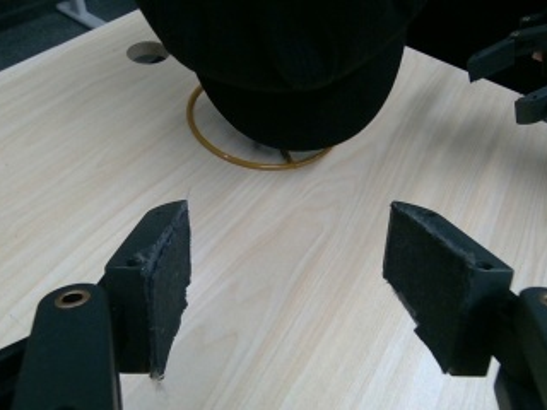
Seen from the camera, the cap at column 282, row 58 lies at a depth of 22.4 cm.
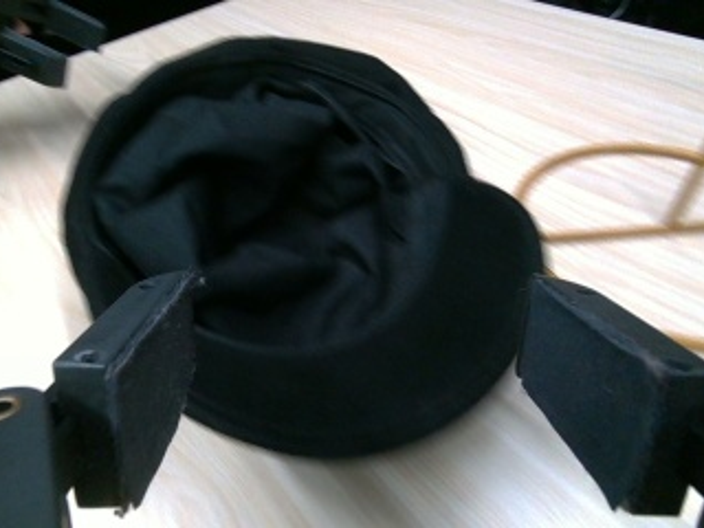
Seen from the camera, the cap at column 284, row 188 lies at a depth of 24.6 cm.
